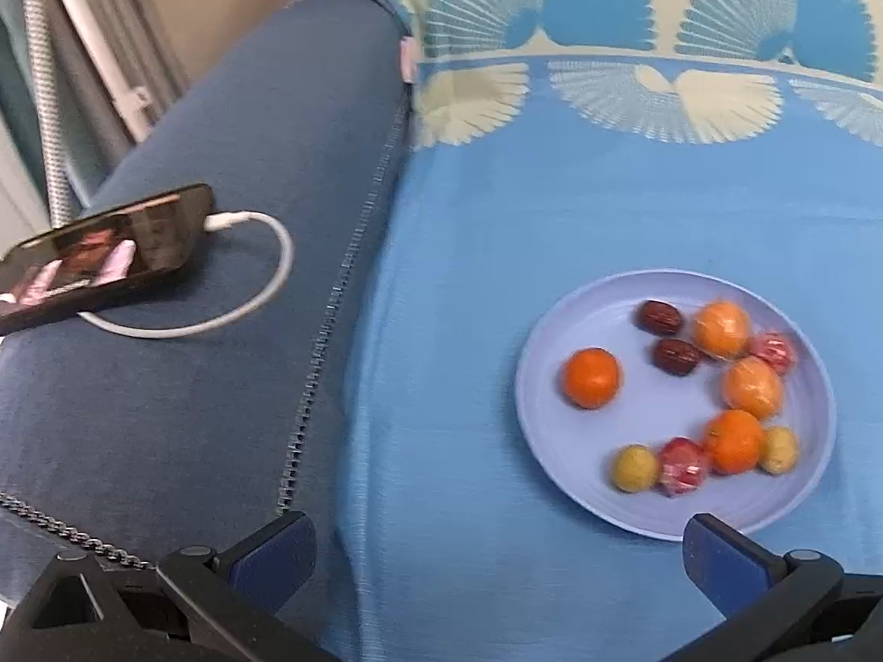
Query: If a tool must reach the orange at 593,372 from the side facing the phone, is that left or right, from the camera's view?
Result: left
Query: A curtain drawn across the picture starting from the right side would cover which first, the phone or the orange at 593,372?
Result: the orange
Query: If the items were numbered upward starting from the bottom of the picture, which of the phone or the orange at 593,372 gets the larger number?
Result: the phone
